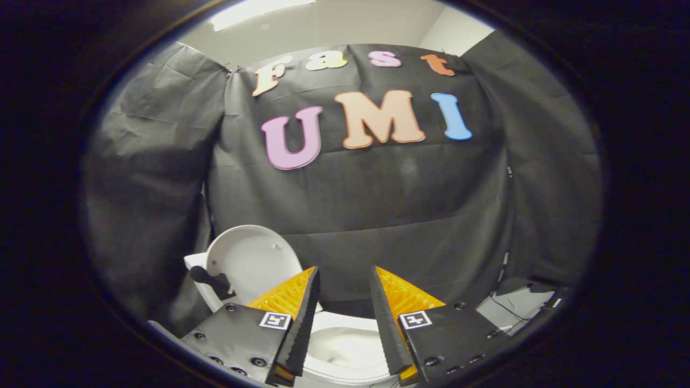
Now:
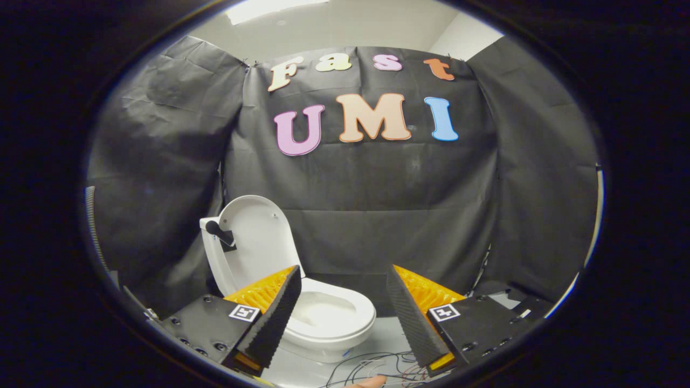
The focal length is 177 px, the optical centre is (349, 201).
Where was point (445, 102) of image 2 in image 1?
[453, 98]
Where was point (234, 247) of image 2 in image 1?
[232, 293]
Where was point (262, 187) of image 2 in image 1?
[255, 210]
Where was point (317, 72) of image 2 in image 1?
[309, 71]
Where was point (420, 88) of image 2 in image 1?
[424, 84]
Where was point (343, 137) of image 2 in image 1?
[347, 142]
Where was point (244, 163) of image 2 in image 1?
[231, 182]
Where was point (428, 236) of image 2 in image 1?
[453, 247]
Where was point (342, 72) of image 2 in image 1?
[337, 70]
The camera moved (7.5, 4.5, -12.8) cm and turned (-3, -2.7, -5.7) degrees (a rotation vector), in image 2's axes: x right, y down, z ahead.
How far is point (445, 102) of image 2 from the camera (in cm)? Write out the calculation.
Match in image 1: (453, 98)
Lens distortion: too large to triangulate
Depth ≈ 67.3 cm
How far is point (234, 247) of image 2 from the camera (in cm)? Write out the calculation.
Match in image 1: (232, 293)
Lens distortion: too large to triangulate
Depth ≈ 47.3 cm
